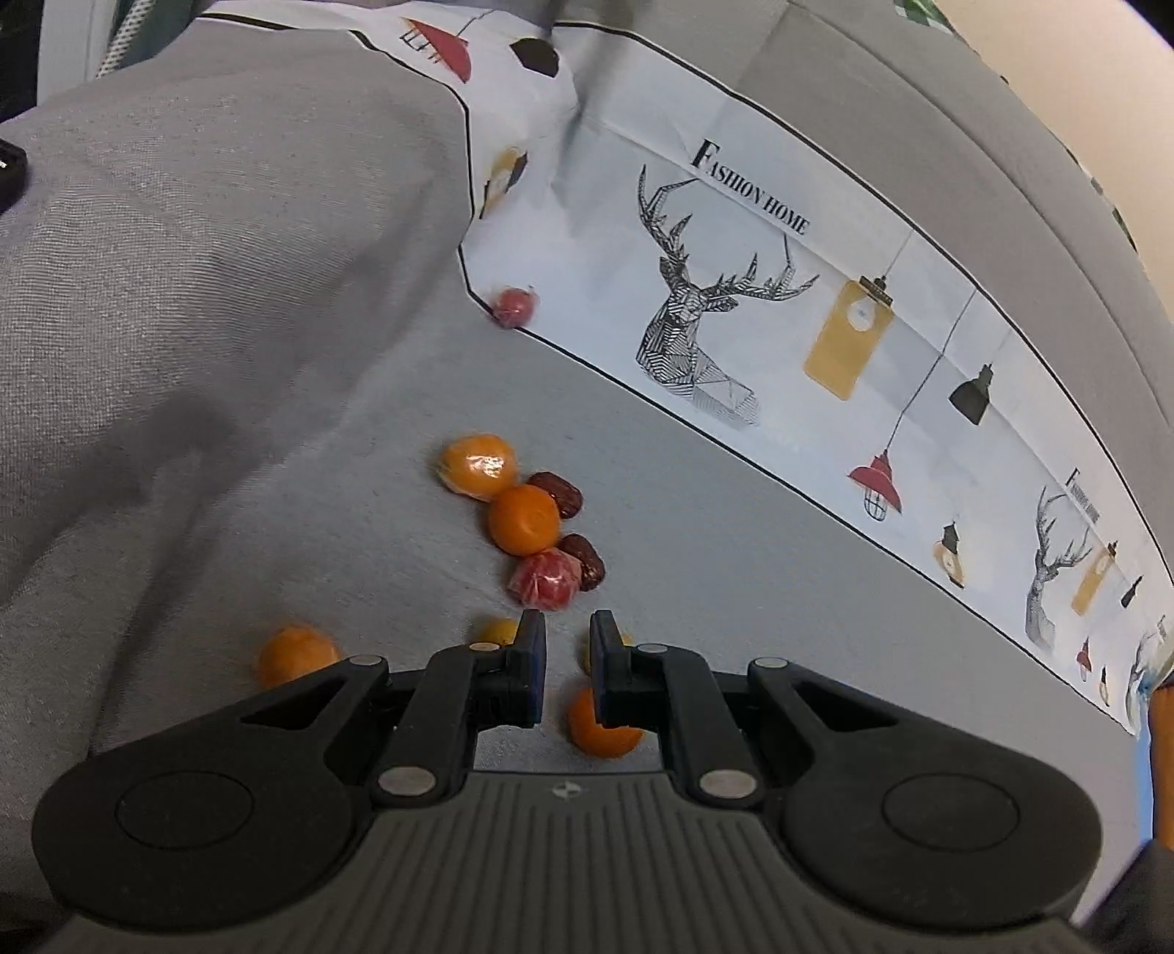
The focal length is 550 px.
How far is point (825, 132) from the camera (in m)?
0.385
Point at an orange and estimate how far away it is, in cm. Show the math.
Position in the image: (523, 514)
Opposite edges: (488, 531), (557, 509)
Size in pixels = √((557 − 488)² + (531 − 509)²) = 72 px
True size ≈ 3.8 cm
Distance = focal length × true size ÷ size in pixels = 550 × 3.8 ÷ 72 = 29.0 cm
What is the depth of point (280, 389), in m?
0.232
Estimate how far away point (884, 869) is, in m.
0.040
